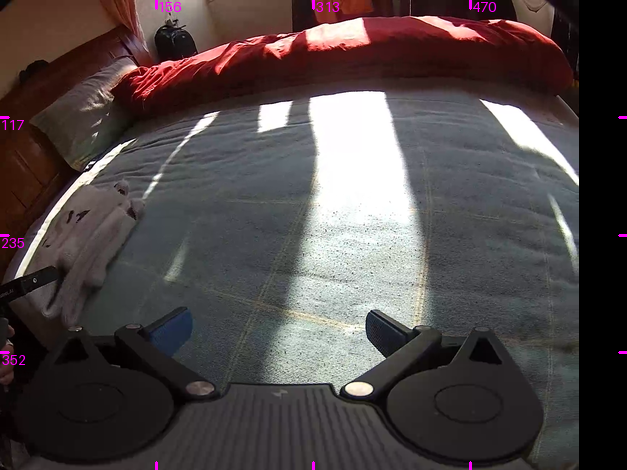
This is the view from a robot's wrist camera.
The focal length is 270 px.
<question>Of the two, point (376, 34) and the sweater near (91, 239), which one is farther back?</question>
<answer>point (376, 34)</answer>
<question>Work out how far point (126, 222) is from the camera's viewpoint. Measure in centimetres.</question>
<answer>41.4 cm</answer>
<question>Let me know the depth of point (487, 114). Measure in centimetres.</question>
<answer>38.4 cm</answer>
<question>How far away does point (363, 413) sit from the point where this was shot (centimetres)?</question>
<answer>4.9 cm</answer>
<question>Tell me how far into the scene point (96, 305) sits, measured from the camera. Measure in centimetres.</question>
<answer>34.6 cm</answer>
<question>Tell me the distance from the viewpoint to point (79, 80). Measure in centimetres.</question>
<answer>84.0 cm</answer>
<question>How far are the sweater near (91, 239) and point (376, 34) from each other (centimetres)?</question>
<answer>85.8 cm</answer>
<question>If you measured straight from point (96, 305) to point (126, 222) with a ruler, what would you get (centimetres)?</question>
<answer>15.2 cm</answer>
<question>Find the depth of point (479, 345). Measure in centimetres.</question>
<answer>7.2 cm</answer>
